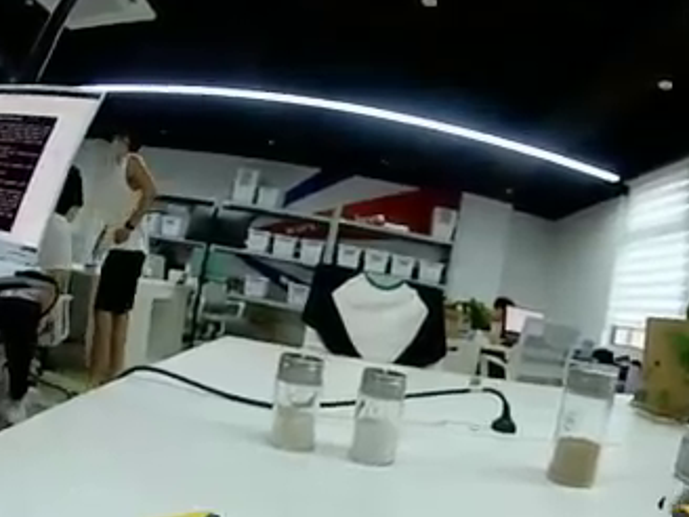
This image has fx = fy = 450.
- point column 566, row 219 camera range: 504.2 centimetres.
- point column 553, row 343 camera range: 254.8 centimetres.
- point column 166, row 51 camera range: 331.7 centimetres.
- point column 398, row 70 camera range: 320.6 centimetres.
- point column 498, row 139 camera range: 358.9 centimetres.
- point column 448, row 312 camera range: 300.6 centimetres.
